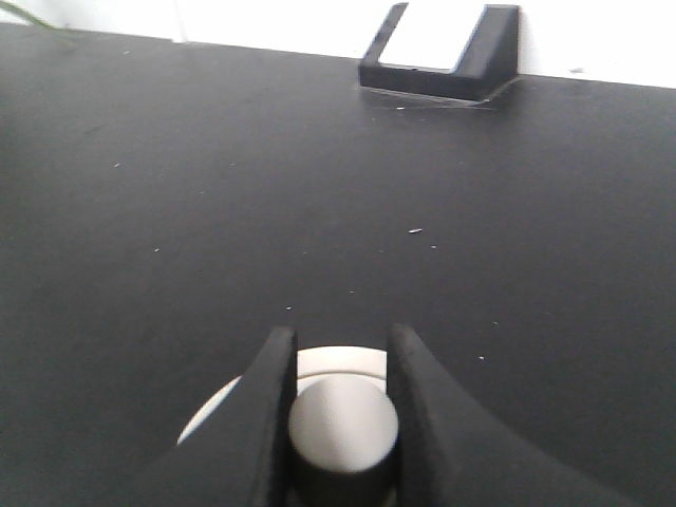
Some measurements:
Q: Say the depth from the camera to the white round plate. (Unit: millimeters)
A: 183 mm
